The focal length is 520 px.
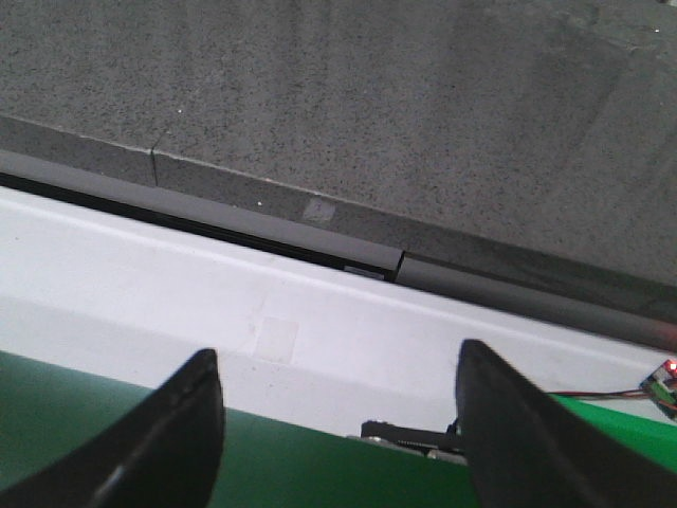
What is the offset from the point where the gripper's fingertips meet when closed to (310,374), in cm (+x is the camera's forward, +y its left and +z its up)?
(30.0, 2.3, -7.4)

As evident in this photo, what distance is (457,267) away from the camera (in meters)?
0.48

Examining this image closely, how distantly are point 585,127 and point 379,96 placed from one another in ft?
0.73

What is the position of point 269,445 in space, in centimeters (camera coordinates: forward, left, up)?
(30.9, 3.9, -12.0)

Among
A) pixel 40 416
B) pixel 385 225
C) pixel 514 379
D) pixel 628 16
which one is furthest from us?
pixel 628 16

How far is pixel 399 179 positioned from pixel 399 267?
9.1cm

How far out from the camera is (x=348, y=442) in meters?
0.32

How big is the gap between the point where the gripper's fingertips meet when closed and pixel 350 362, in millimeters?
321

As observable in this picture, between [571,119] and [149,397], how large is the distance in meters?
0.58

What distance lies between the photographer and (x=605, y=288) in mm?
434

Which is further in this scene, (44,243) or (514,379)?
(44,243)

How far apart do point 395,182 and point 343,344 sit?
146mm

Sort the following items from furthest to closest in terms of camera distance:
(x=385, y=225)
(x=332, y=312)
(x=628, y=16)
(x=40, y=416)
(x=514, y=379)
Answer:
(x=628, y=16) → (x=332, y=312) → (x=385, y=225) → (x=40, y=416) → (x=514, y=379)

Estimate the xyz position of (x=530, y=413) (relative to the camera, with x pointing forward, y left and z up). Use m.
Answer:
(0.082, -0.031, -0.027)

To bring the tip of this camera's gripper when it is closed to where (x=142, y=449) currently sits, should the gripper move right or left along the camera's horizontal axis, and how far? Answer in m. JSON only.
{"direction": "left", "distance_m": 0.030}

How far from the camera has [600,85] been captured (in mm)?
630

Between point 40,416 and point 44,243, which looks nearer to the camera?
point 40,416

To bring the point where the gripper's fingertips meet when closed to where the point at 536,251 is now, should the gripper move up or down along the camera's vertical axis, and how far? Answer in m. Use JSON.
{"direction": "up", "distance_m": 0.024}

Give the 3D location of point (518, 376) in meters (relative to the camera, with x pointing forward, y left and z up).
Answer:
(0.096, -0.034, -0.025)

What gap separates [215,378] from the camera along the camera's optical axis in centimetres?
10.7

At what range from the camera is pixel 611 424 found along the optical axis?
1.289ft

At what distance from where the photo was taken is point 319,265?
505 mm

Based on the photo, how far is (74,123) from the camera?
43.3cm

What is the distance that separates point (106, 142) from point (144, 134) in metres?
0.03

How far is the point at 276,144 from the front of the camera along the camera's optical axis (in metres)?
0.46

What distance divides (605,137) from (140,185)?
0.47m
